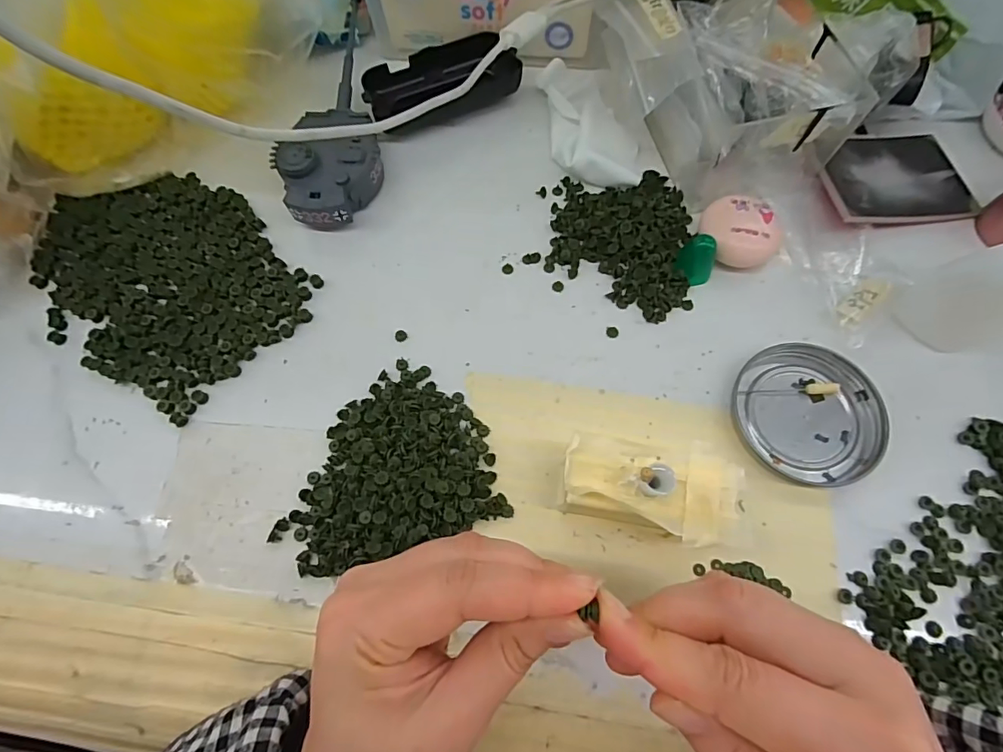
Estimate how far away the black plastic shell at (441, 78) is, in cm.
36.3
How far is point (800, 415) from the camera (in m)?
0.270
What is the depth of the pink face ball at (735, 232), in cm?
30.7
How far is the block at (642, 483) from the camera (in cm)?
24.7
